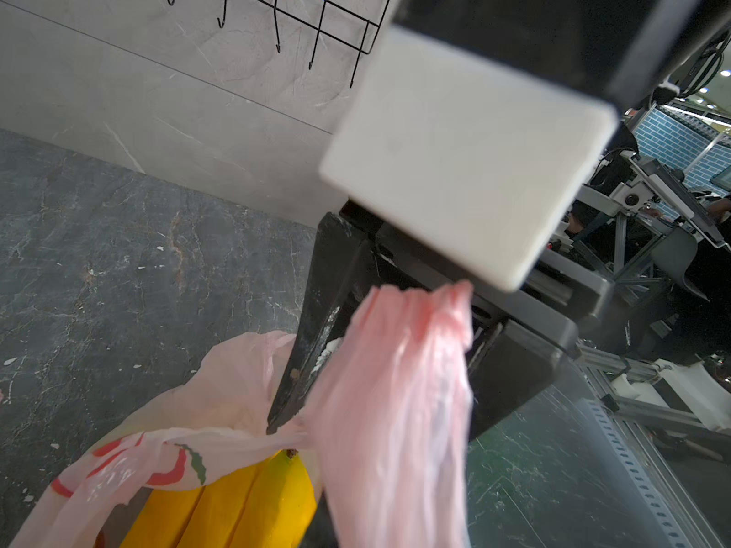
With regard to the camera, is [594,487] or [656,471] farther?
[656,471]

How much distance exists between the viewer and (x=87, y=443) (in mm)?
284

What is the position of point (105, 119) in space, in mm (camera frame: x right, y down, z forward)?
(-503, -280, 581)

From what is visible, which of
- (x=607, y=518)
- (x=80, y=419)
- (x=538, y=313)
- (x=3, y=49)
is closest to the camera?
(x=538, y=313)

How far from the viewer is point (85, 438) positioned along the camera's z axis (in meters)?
0.286

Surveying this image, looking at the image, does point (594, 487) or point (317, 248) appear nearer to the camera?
point (317, 248)

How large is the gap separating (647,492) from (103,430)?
2.429 ft

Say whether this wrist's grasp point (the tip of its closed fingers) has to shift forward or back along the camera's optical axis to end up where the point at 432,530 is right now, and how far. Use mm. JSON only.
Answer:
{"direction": "back", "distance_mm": 43}

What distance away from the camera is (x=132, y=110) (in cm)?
57.4

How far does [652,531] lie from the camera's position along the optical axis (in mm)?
445

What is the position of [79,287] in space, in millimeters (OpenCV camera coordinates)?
(-356, 15, 382)

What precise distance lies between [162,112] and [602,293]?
73.5cm

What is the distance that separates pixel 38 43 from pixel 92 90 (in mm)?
86

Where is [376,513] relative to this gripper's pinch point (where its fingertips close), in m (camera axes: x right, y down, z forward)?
(0.002, -0.008, -0.043)

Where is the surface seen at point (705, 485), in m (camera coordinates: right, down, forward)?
(0.603, 0.351, 0.559)

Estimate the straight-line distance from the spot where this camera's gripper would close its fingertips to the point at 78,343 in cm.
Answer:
39.7

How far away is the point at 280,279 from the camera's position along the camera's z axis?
528 millimetres

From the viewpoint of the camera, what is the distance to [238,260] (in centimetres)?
51.9

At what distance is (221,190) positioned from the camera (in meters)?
0.680

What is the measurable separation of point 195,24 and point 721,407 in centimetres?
122.4

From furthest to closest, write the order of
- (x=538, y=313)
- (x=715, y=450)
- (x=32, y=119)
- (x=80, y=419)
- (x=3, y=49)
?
1. (x=715, y=450)
2. (x=32, y=119)
3. (x=3, y=49)
4. (x=80, y=419)
5. (x=538, y=313)

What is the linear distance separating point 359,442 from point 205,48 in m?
0.674

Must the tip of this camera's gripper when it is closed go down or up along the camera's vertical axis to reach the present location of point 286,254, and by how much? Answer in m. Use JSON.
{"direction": "up", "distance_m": 0.083}

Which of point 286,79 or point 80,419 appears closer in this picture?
point 80,419

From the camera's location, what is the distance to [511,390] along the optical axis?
84 mm

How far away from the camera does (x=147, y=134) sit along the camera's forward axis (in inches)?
23.67

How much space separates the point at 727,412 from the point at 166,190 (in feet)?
3.927
